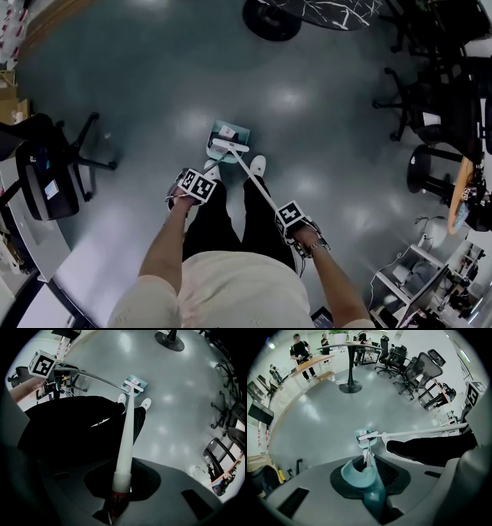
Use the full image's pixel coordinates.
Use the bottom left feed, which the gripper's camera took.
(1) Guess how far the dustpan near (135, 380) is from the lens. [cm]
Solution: Roughly 61cm from the viewpoint.
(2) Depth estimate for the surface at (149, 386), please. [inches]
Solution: It's about 23in away.
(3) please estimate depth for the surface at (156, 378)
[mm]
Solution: That's 516mm.
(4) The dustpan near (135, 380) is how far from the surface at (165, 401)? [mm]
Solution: About 470mm.
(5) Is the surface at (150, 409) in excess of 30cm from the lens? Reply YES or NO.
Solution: YES
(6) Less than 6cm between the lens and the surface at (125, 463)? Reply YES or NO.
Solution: NO
